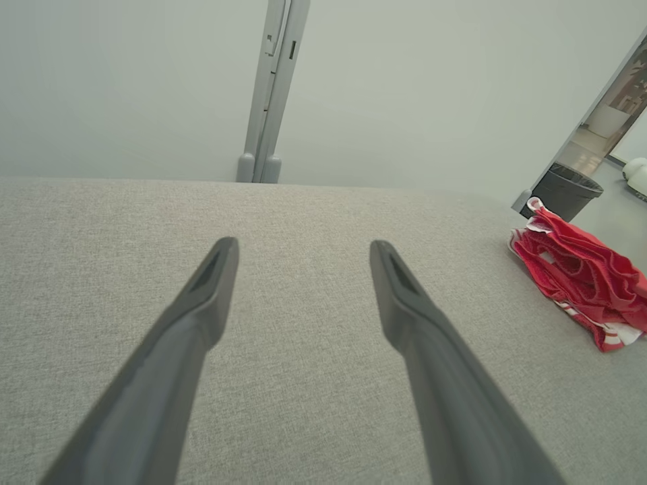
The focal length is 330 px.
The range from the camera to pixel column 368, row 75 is 76.2 centimetres.
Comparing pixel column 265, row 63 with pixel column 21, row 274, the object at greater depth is pixel column 265, row 63.
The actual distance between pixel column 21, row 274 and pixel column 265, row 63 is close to 60.1 centimetres.
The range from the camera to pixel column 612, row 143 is 349.9 centimetres.
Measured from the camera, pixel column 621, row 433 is 31.6 centimetres away.
